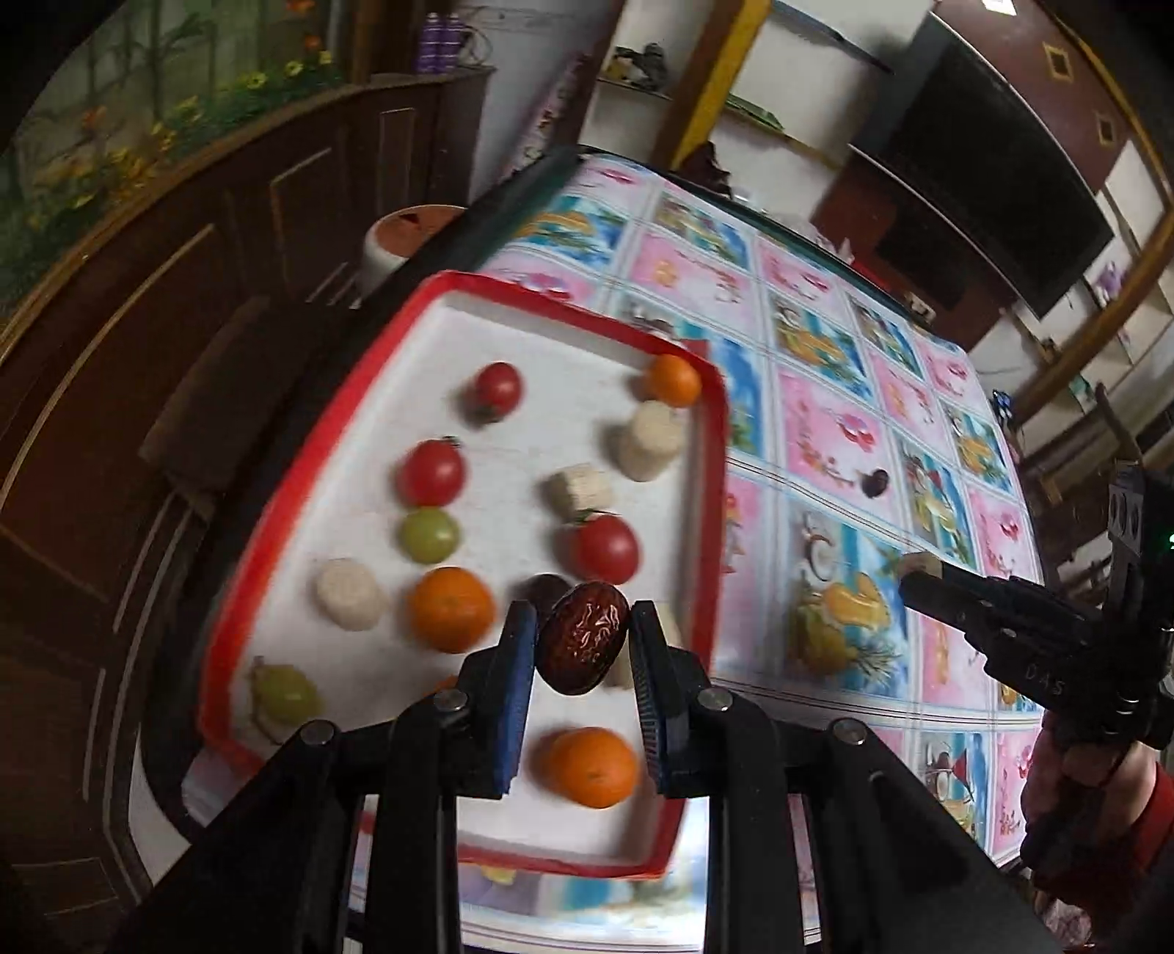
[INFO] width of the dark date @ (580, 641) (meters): 0.021
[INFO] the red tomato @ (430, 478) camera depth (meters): 0.192
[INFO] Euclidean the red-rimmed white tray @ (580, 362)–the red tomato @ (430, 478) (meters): 0.138
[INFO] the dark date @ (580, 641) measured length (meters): 0.033
